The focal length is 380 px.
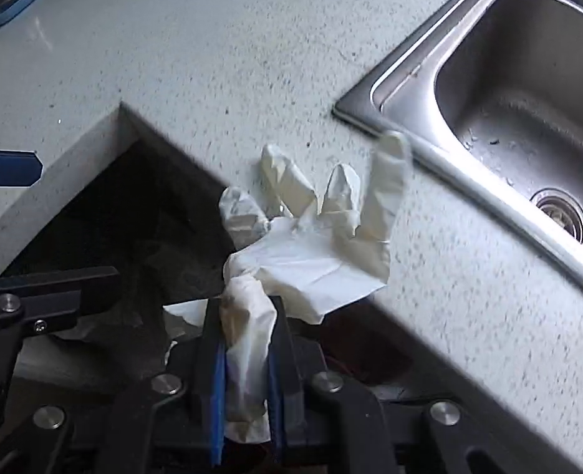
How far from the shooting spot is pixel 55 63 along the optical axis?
324mm

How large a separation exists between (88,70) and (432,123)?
320 millimetres

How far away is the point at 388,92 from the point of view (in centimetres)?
24.8

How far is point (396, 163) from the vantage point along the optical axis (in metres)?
0.146

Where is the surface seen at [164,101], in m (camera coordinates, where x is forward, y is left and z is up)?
(0.274, 0.100, 0.108)

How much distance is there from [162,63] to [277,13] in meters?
0.120

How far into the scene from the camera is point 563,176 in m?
0.423

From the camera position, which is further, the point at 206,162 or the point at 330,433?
the point at 206,162

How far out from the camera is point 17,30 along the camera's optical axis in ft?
1.257

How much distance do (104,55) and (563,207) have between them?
23.04 inches

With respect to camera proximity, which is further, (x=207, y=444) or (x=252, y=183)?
(x=252, y=183)

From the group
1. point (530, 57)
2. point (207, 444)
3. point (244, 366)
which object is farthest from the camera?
point (530, 57)

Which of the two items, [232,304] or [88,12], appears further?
[88,12]

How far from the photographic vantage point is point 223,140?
250 millimetres

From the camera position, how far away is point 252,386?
3.98 inches

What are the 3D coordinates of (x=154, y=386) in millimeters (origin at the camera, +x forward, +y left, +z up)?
(76, 30, -34)

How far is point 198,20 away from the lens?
32.1 cm

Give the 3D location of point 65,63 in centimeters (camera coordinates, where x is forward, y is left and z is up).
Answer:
(32.2, 24.2, 18.7)

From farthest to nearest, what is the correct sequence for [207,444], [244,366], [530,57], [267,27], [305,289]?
1. [530,57]
2. [267,27]
3. [305,289]
4. [244,366]
5. [207,444]

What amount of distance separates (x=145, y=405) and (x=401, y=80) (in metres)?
0.262

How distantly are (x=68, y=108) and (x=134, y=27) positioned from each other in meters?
0.123

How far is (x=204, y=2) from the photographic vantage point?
13.27 inches

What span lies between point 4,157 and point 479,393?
0.268 meters
